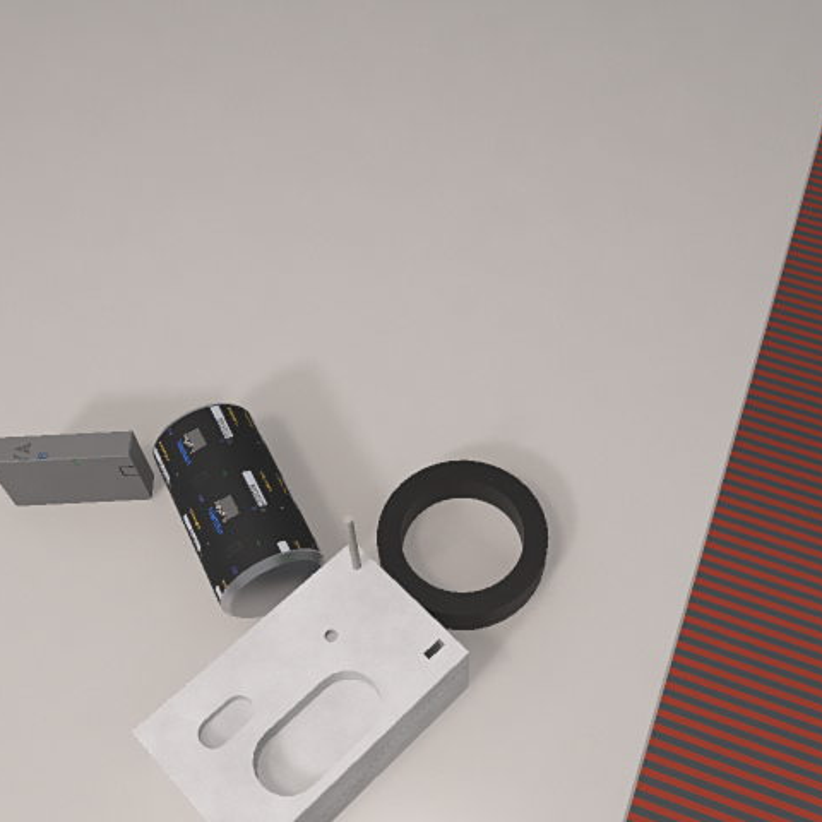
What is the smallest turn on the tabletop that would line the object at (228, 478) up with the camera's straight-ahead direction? 23 deg
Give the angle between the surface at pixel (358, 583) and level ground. 0 deg
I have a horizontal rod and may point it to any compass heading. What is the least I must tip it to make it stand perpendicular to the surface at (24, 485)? 0 deg
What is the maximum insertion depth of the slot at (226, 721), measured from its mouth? 7 mm
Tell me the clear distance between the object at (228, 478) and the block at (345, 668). 11 mm
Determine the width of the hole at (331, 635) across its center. 7 mm
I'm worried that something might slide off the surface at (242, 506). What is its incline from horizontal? 3 deg
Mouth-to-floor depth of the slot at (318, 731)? 15 mm
